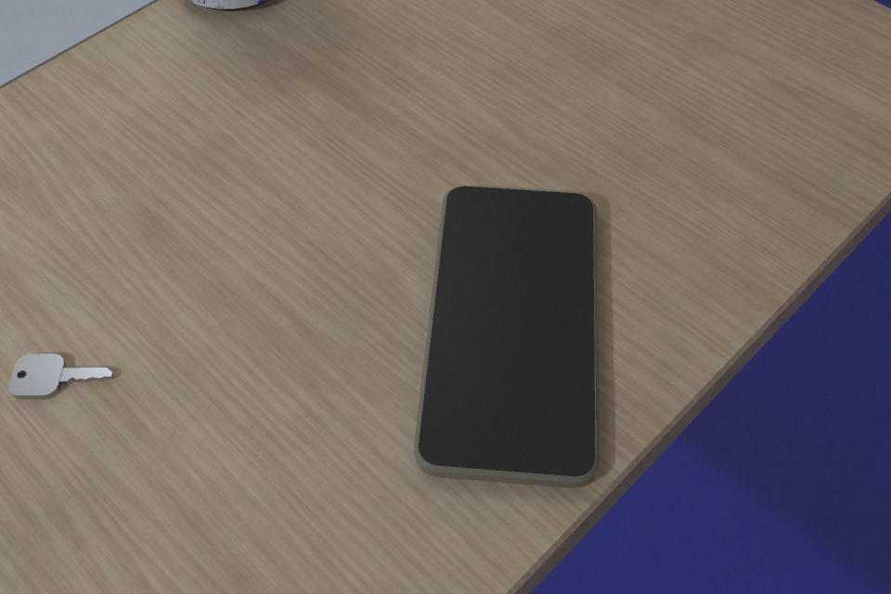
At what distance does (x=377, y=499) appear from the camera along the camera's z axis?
0.375 meters

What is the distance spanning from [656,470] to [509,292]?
2.740 ft

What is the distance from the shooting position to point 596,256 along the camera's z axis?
1.441 feet

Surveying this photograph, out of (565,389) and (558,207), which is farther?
(558,207)

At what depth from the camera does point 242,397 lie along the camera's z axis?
402 mm

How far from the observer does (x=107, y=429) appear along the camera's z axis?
39.3 cm

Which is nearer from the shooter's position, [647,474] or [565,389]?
[565,389]

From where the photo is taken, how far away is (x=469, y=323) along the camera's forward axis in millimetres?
415

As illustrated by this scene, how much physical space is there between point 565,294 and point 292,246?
0.133 metres

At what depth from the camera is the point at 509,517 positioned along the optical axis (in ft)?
1.216

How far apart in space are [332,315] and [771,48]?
11.94 inches

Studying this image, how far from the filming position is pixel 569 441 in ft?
1.251

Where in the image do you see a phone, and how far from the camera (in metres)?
[512,341], 0.410 metres

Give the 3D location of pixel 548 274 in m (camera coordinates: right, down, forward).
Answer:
(0.048, -0.010, 0.432)

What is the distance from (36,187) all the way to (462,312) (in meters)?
0.230

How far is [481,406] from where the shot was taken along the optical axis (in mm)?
391

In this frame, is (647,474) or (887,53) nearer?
(887,53)

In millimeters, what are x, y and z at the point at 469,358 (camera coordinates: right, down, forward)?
(10, 27, 405)
